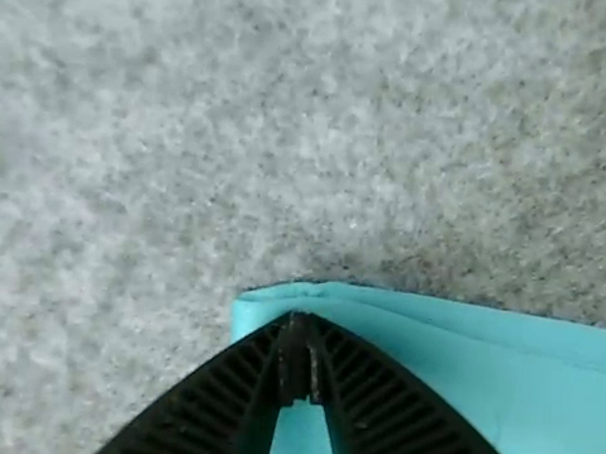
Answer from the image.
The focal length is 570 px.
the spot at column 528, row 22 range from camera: 10cm
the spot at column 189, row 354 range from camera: 12cm
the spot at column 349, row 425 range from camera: 9cm
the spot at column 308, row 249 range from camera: 12cm
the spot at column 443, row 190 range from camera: 11cm
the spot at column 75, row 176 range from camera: 11cm
